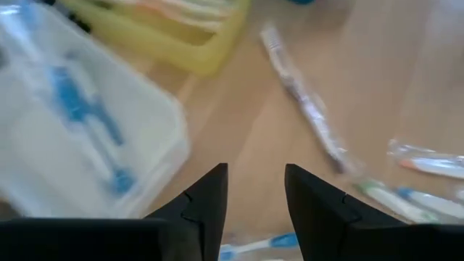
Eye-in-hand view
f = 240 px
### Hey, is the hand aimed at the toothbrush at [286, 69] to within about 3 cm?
No.

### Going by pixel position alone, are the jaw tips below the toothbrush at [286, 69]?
Yes.

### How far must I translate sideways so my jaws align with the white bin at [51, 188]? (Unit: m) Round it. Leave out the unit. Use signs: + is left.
0.20

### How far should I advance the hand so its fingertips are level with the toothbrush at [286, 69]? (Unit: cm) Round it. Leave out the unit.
18

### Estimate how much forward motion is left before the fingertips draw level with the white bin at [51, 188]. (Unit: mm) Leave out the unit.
106

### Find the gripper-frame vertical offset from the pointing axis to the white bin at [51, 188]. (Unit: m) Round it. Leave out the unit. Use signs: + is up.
-0.08

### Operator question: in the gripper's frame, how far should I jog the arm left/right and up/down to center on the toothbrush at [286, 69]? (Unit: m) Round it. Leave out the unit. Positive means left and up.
(-0.05, 0.03)

